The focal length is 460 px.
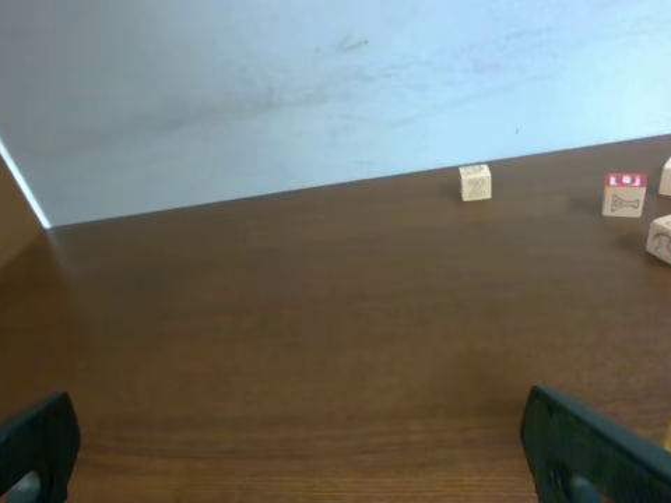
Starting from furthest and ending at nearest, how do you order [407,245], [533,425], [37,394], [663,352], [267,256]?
[267,256] → [407,245] → [37,394] → [663,352] → [533,425]

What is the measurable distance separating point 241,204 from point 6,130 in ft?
1.166

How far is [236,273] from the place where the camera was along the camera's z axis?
1.554 feet

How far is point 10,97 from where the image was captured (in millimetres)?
586

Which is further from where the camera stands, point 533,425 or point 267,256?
point 267,256

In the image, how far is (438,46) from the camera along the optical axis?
53.0 cm

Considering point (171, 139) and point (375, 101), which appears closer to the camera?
point (375, 101)

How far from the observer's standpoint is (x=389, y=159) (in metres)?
0.604

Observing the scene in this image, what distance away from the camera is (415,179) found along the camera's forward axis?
593mm

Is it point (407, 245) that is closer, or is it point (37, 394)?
point (37, 394)

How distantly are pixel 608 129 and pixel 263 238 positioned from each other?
1.435 ft

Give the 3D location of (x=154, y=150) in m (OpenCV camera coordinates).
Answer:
(-0.252, -0.141, 0.614)

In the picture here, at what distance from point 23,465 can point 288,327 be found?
31.1cm

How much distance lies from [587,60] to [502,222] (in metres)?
0.231

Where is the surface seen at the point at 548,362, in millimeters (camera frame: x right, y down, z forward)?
(140, 73, 308)

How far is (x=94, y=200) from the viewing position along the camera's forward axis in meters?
0.662

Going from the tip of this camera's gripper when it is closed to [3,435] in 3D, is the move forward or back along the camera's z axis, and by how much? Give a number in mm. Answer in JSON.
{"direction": "back", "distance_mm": 25}

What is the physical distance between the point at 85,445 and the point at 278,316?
17.5cm

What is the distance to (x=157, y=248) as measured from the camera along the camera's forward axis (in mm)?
557

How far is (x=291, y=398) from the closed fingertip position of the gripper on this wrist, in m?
0.233

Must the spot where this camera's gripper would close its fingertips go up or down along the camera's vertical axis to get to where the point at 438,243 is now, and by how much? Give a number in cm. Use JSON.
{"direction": "up", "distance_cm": 4.1}

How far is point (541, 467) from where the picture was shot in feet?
0.301

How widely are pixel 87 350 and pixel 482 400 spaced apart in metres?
0.341

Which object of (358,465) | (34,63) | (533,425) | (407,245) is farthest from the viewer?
(34,63)

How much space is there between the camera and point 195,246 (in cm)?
54.3

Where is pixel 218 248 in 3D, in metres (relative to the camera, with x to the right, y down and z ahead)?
(-0.138, -0.004, 0.528)

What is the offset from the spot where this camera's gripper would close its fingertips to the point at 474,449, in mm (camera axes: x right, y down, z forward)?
(87, 79, 168)
